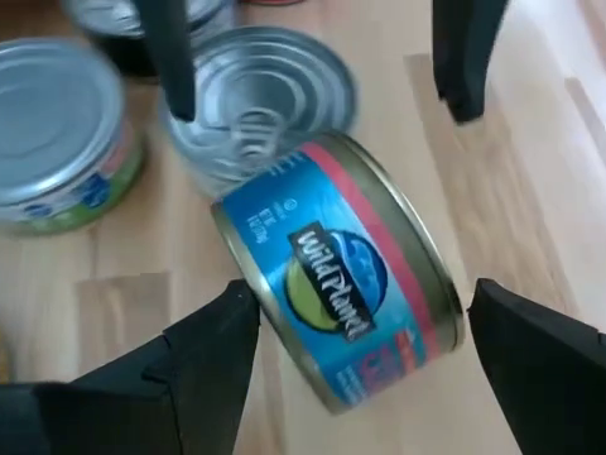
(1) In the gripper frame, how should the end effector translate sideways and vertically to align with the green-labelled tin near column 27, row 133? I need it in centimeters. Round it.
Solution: It's 14 cm left and 4 cm up in the gripper's frame.
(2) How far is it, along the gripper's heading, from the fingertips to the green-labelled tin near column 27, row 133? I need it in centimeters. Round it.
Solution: Estimated 8 cm.
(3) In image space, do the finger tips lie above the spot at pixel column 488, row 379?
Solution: Yes.
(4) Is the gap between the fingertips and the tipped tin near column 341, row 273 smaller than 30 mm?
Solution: Yes.
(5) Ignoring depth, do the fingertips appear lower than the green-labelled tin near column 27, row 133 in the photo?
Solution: Yes.
